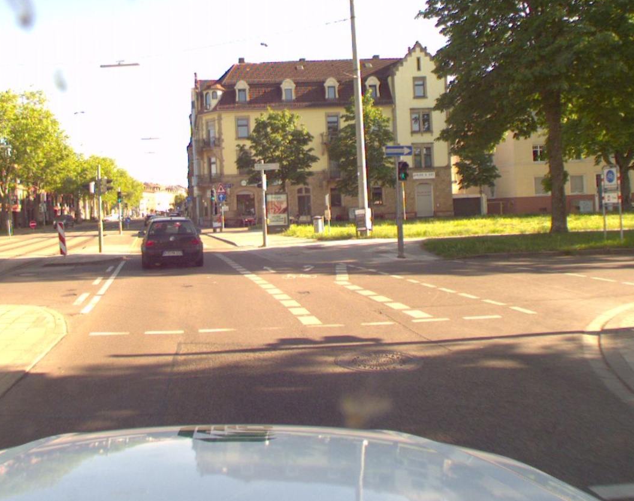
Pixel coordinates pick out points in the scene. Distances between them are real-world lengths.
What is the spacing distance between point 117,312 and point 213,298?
6.24ft

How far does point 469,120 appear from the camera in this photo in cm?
1918

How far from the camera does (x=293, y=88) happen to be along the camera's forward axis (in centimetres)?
5696

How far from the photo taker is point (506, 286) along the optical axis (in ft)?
36.2

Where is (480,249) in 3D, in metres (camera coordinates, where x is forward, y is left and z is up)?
(17.74, -4.43, 0.09)

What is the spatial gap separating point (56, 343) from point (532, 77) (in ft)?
48.5

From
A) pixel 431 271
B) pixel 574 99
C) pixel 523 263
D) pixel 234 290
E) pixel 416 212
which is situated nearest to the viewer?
pixel 234 290

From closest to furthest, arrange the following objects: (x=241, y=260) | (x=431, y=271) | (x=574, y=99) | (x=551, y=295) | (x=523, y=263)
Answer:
(x=551, y=295)
(x=431, y=271)
(x=523, y=263)
(x=241, y=260)
(x=574, y=99)

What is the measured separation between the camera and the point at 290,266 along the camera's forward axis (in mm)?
15449

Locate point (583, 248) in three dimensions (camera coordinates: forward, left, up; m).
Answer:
(17.98, -7.25, 0.14)

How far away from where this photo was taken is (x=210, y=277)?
13307 mm

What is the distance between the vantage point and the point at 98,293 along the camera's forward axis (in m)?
10.8

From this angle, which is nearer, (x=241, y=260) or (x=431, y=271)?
(x=431, y=271)

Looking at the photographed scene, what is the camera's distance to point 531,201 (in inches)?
2437

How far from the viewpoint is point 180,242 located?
1481 cm

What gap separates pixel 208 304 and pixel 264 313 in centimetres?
126

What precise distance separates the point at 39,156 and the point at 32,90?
8.71 m

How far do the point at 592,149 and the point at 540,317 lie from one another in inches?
1660

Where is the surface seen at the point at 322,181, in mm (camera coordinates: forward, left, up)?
(57970, 21, 6758)

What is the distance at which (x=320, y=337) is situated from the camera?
7.00 metres

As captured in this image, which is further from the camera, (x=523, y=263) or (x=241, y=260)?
(x=241, y=260)

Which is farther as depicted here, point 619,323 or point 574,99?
point 574,99

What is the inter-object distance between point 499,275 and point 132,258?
483 inches
